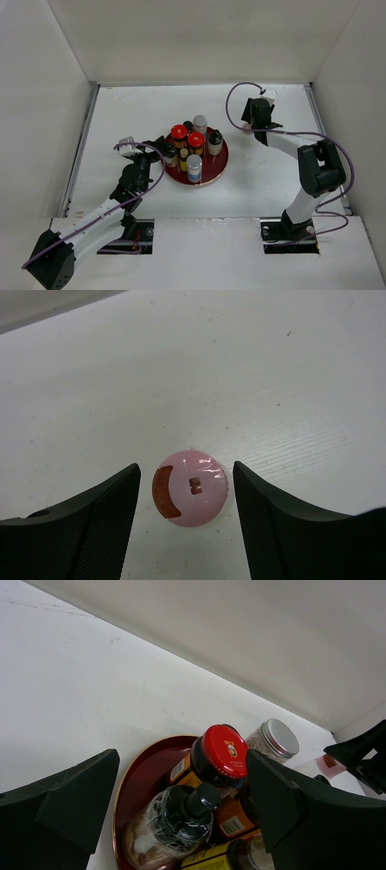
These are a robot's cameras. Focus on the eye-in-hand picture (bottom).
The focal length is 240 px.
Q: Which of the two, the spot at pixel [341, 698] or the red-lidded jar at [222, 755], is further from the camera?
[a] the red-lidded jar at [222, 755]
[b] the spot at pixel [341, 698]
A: [b] the spot at pixel [341, 698]
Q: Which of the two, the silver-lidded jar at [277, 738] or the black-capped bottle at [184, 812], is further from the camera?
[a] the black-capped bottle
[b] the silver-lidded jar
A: [b] the silver-lidded jar
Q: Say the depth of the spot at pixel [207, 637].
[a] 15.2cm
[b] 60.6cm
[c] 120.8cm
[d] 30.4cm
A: [b] 60.6cm
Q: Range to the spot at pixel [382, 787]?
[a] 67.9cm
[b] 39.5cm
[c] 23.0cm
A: [b] 39.5cm
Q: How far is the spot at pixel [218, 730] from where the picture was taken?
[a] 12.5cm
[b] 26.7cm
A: [b] 26.7cm
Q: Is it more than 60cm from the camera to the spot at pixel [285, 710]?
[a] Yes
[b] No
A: [a] Yes
